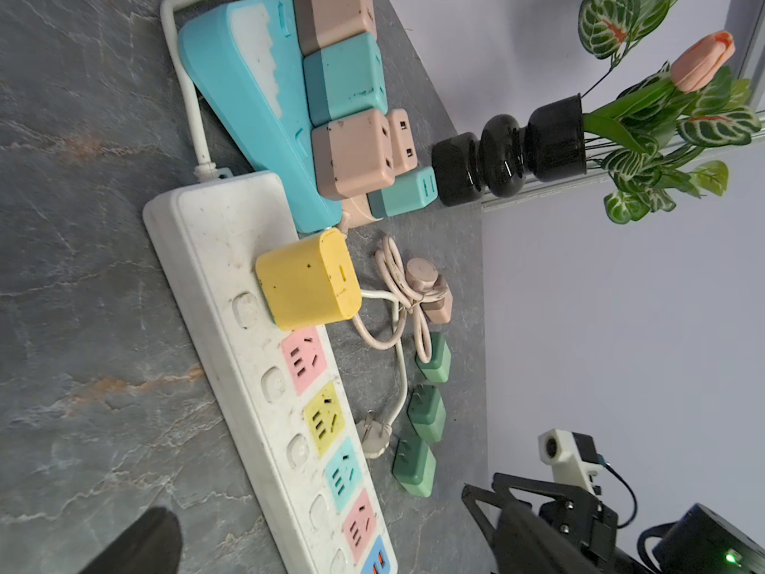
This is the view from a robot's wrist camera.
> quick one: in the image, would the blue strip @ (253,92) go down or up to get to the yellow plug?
Down.
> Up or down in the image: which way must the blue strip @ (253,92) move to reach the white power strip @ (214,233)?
Down.
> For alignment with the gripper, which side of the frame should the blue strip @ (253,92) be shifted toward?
Right.
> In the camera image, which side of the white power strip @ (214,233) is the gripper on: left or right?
Right.
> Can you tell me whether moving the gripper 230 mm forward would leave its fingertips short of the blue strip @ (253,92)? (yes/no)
No.
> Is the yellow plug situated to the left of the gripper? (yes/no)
Yes.
